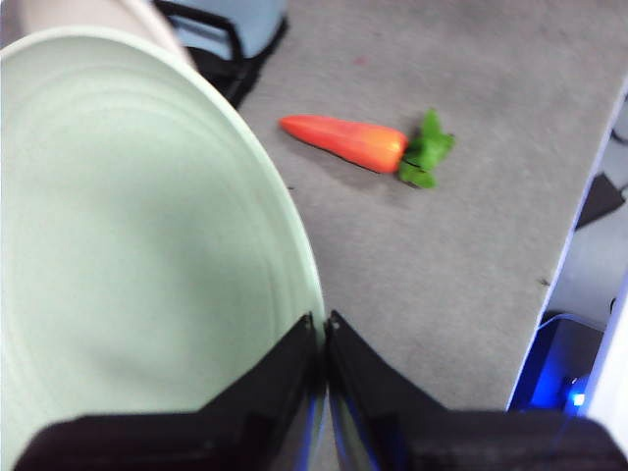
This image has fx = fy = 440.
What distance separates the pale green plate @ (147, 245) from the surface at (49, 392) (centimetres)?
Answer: Roughly 7.8 centimetres.
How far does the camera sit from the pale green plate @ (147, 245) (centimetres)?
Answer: About 17.1 centimetres from the camera.
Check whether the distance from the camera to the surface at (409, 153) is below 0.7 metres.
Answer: Yep.
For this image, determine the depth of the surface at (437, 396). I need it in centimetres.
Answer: It's about 37.1 centimetres away.
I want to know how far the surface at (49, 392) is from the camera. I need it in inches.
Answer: Approximately 7.3 inches.
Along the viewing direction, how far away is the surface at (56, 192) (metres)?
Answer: 0.174 metres from the camera.
